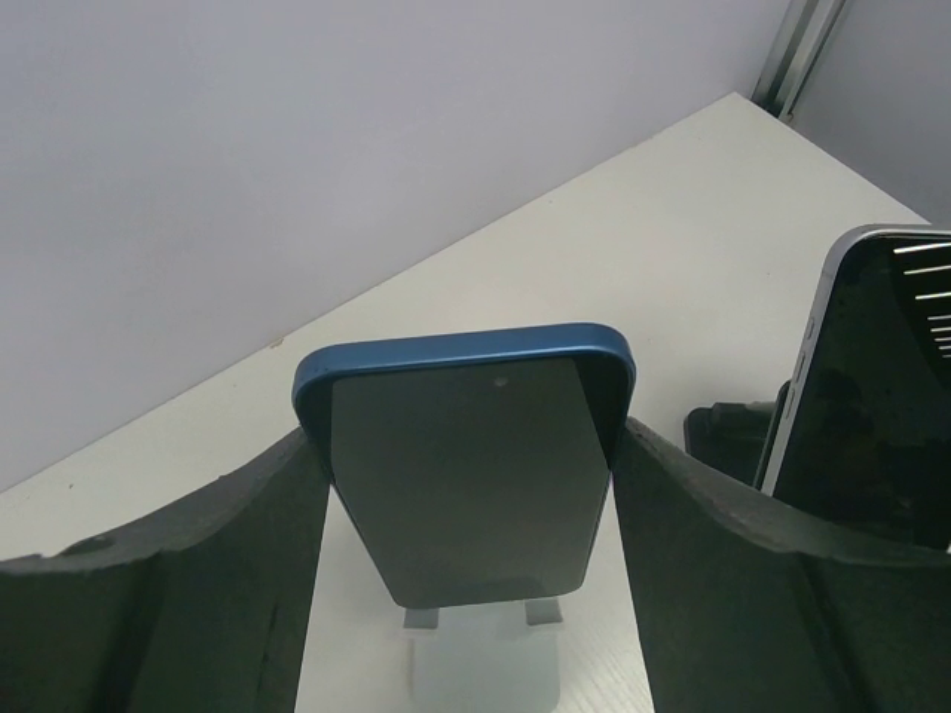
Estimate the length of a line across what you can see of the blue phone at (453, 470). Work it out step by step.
True size ≈ 6.8 cm
Endpoints: (333, 481), (612, 456)
Size in the image = √((612 - 333)² + (481 - 456)²) = 280 px
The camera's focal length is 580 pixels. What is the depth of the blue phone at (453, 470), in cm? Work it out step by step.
Depth = focal length · true size / size in the image = 580 · 6.8 / 280 = 14.1 cm
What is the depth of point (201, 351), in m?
0.338
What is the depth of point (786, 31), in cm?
44.0
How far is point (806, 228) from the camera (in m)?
0.388
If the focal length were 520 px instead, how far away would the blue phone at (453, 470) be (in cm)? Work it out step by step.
Depth = focal length · true size / size in the image = 520 · 6.8 / 280 = 12.6 cm
